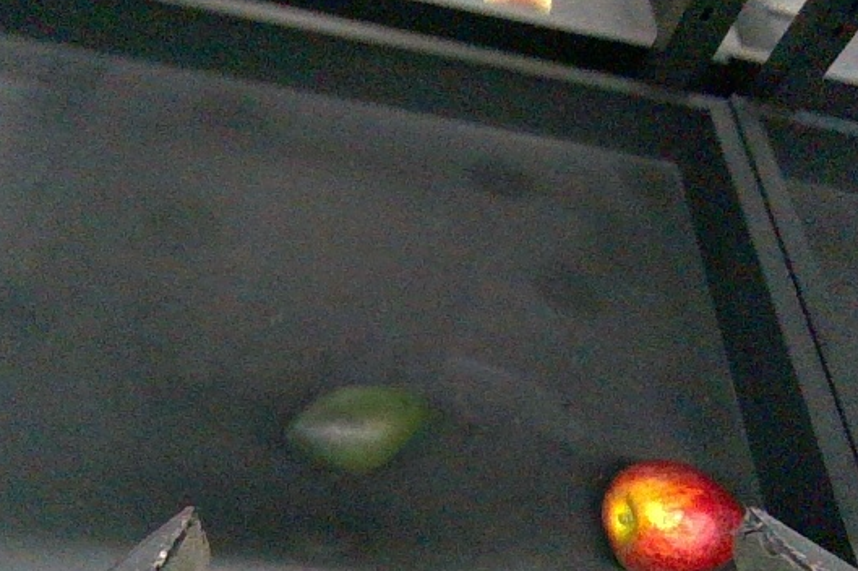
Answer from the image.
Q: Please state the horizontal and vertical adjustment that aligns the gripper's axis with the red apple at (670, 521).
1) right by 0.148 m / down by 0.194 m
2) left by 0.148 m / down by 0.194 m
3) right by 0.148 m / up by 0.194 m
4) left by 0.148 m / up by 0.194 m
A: 1
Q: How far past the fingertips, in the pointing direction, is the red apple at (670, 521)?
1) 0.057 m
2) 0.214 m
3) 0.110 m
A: 2
